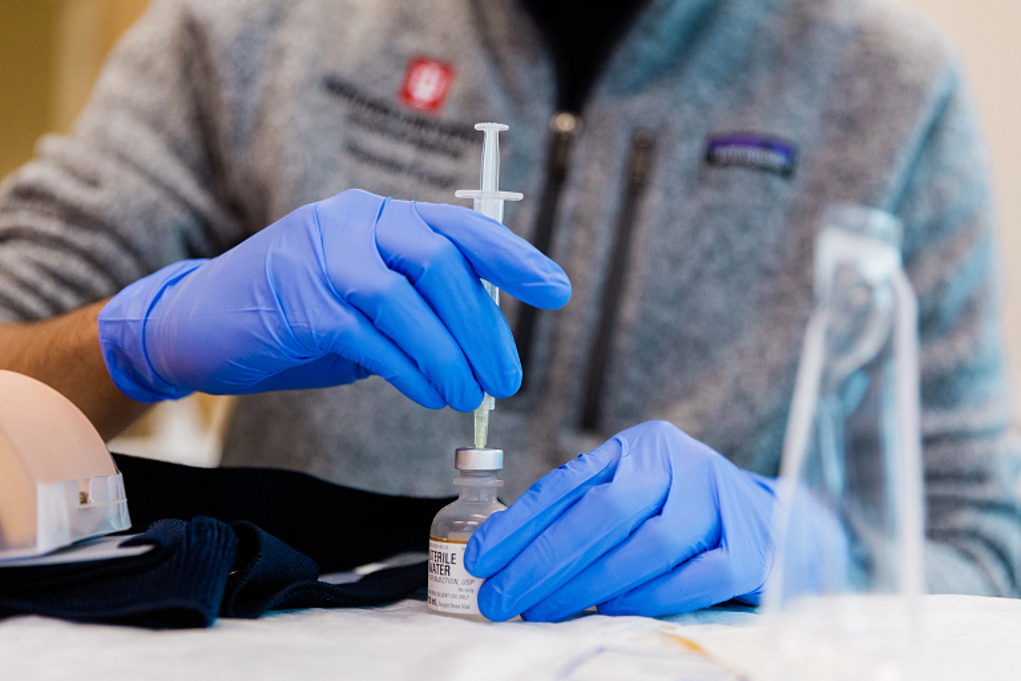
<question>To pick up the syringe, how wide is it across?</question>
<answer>0.8 inches</answer>
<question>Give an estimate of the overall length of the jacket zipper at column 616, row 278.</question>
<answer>6.9 inches</answer>
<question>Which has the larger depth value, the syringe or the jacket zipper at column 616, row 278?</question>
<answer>the jacket zipper</answer>
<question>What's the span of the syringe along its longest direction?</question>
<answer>4.8 inches</answer>
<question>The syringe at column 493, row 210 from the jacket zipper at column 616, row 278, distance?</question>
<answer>8.7 inches</answer>
